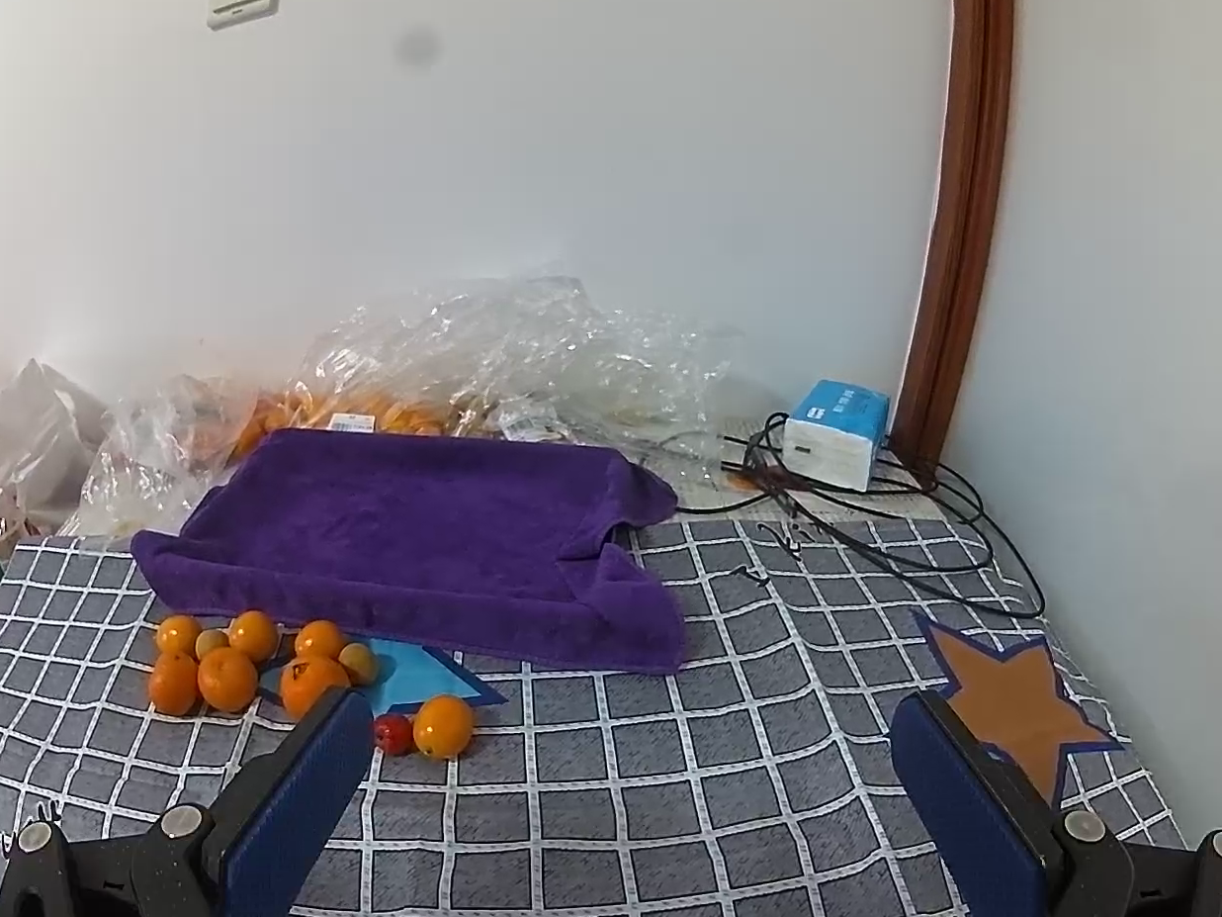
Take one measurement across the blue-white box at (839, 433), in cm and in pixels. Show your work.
Physical size ≈ 9.0 cm
Edges: (789, 417), (880, 446)
Size in the image = √((880 - 789)² + (446 - 417)²) = 96 px
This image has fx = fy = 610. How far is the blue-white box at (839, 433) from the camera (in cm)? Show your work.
Depth = focal length × physical size / size in the image = 610 × 9.0 / 96 = 57.2 cm
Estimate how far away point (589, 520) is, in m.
0.464
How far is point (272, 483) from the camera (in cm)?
46.8
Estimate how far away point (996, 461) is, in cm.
57.9
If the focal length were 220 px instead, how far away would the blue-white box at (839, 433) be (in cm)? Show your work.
Depth = focal length × physical size / size in the image = 220 × 9.0 / 96 = 20.6 cm
